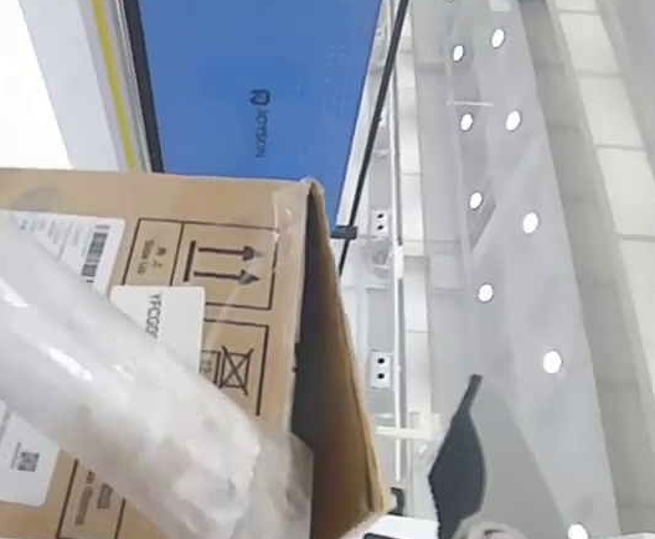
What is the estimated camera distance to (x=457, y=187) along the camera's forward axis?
12.010 metres

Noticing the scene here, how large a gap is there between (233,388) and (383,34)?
9.214ft

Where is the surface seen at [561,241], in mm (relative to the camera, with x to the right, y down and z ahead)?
(3561, -392, 10555)

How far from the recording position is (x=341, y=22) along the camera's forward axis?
8.265 ft

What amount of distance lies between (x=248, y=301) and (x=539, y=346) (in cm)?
1077.3

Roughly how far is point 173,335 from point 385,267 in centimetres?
1070.5

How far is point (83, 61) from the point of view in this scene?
2142mm

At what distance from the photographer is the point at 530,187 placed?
11.188 meters

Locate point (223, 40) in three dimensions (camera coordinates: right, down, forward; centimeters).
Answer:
(-42.5, -94.3, 254.4)

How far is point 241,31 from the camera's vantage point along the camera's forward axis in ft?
8.286

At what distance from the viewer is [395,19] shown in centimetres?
255.2

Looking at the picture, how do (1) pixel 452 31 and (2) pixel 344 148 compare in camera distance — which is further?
(1) pixel 452 31

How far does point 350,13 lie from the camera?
249.0cm

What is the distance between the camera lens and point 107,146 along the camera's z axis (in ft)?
8.240

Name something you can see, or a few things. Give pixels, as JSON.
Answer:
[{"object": "box", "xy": [115, 525]}, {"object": "clear plastic strip", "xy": [55, 342]}]

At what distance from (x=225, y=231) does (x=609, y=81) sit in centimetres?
1218.8
